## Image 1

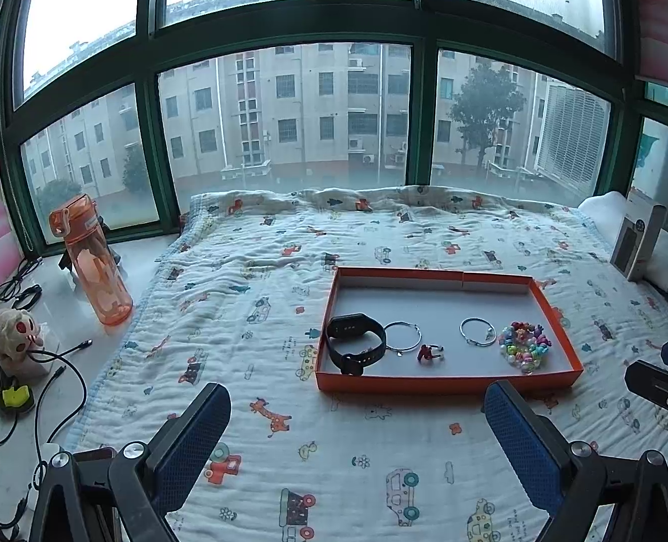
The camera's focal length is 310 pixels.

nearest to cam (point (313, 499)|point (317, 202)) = point (313, 499)
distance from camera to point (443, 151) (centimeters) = 65.9
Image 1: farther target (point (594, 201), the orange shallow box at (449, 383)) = point (594, 201)
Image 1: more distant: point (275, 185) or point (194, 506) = point (275, 185)
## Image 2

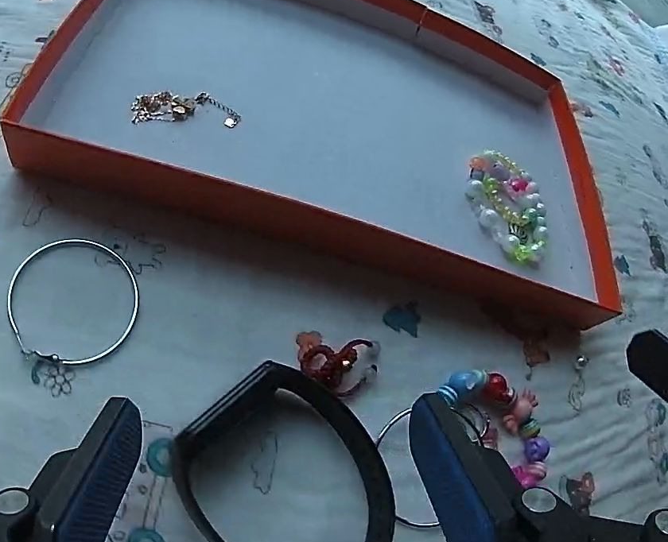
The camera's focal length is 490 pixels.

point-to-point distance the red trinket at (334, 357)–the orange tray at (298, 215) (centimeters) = 5.5
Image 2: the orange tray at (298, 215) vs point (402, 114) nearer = orange tray at (298, 215)
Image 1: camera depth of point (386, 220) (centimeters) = 63.4
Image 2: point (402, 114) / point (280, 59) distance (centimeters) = 7.6
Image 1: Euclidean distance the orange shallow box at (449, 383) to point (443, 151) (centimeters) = 57.0
